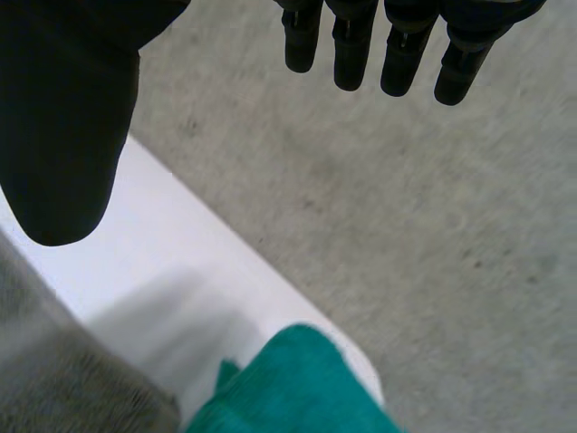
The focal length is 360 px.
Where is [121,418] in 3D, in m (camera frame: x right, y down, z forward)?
(-0.088, 0.106, 0.186)

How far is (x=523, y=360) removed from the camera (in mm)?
513

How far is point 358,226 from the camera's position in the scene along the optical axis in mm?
511

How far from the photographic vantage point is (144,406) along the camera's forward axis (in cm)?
20.1

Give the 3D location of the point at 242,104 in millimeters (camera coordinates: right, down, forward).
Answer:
(-65, -158, 503)

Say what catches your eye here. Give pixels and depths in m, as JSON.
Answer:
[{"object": "green cloth", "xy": [297, 384], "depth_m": 0.224}]

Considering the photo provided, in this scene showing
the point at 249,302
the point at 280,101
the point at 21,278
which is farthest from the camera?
the point at 280,101

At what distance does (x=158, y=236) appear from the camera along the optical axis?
359 mm

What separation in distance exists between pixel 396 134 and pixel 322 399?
364 mm

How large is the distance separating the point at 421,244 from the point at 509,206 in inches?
4.90

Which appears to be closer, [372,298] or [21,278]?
[21,278]

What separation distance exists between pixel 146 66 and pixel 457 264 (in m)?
0.528

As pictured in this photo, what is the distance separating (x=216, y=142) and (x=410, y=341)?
1.346 ft

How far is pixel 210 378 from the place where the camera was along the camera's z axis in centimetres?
25.6

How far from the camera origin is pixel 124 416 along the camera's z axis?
7.40 inches

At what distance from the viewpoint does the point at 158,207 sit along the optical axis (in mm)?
411

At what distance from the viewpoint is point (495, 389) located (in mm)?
525

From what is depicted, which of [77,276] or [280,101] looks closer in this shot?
[77,276]
